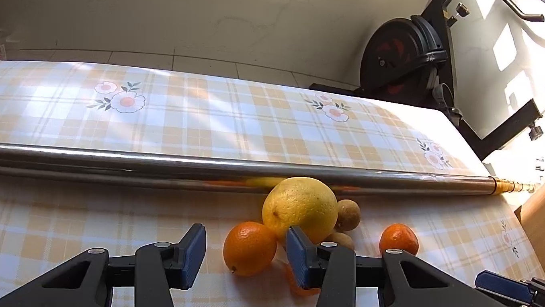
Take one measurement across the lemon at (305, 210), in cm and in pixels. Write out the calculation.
Physical span ≈ 5.6 cm
Edge pixels: (262, 212), (337, 209)
Apparent span = √((337 - 262)² + (212 - 209)²) = 75 px
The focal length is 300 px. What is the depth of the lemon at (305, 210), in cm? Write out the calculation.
Depth = focal length · physical span / apparent span = 300 · 5.6 / 75 = 22.4 cm
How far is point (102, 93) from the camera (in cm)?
31.1
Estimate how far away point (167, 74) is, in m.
0.37
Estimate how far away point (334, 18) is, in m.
1.29
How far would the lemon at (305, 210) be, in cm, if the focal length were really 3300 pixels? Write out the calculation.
Depth = focal length · physical span / apparent span = 3300 · 5.6 / 75 = 246.4 cm
